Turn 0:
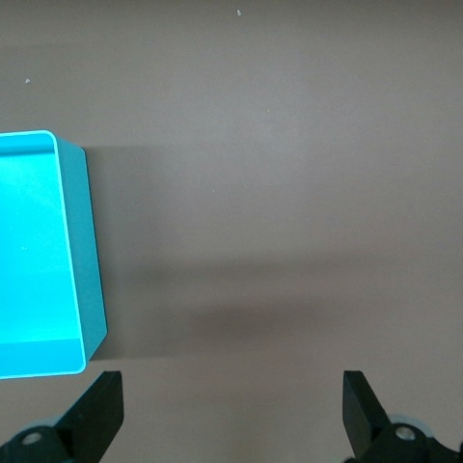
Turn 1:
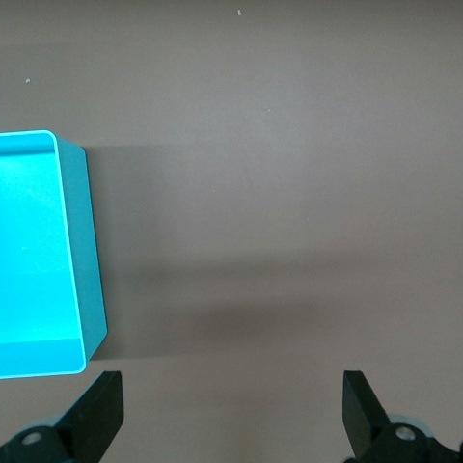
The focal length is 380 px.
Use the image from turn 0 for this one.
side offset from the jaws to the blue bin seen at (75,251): left: 9.0 in
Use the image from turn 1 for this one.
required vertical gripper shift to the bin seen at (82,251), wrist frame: up: 0.4 in
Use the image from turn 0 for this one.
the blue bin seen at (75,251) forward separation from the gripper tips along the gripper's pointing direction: 12.8 in
